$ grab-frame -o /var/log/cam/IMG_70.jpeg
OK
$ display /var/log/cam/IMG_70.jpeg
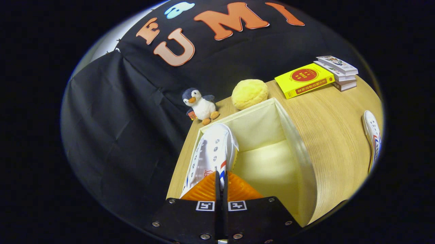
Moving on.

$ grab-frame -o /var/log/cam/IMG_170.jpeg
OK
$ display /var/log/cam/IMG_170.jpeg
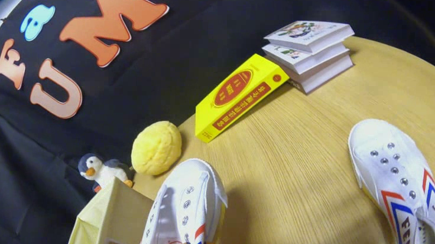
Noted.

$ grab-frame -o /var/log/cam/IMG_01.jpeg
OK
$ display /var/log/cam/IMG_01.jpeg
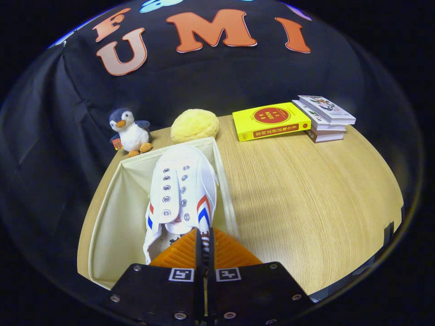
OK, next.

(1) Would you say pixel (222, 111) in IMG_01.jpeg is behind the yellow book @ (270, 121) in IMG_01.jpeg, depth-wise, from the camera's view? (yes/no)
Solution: yes
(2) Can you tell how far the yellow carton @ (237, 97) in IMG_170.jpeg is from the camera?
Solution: 436 mm
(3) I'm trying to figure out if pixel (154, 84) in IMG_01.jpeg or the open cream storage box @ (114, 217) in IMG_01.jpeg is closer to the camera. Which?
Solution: the open cream storage box @ (114, 217) in IMG_01.jpeg
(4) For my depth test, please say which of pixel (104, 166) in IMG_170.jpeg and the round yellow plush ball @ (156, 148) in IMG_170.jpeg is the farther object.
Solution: pixel (104, 166) in IMG_170.jpeg
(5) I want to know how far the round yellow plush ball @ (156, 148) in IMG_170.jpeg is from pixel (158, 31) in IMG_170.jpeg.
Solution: 481 mm
